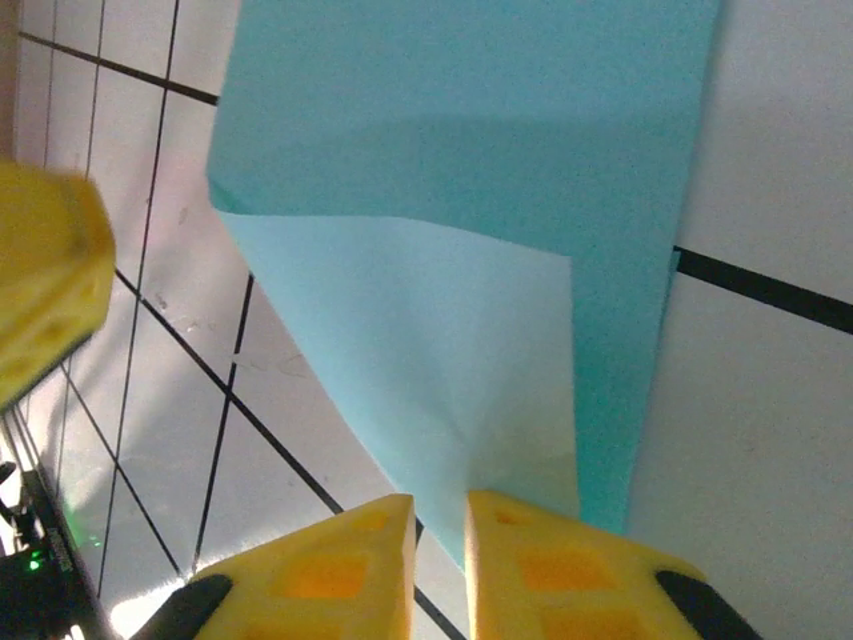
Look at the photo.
From the hand camera's perspective, the paper near (525, 123) is offset from the gripper centerline by 6.1 cm up.
Only counting the approach direction, the paper near (525, 123) is forward of the fingertip plane by 4.9 cm.
The side of the gripper that the paper near (525, 123) is on is the right.
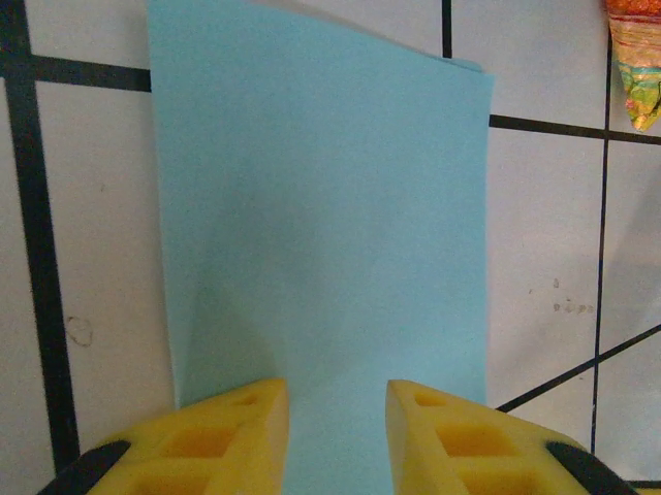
From the hand camera's perspective, the teal paper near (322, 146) is offset from the gripper centerline by 5.1 cm up.
Only counting the approach direction, the teal paper is forward of the fingertip plane by 2.8 cm.
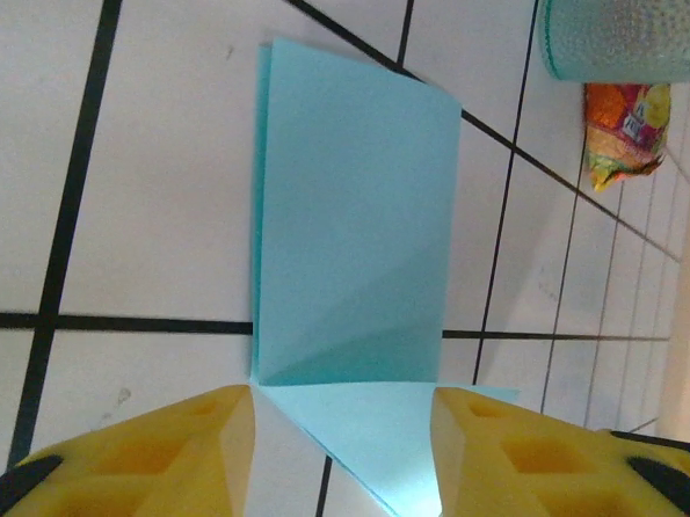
From the hand camera's perspective, the light teal paper near (355, 164) is offset from the gripper centerline by 2.5 cm up.
Only counting the approach direction, the light teal paper near (355, 164) is forward of the fingertip plane by 8.9 cm.
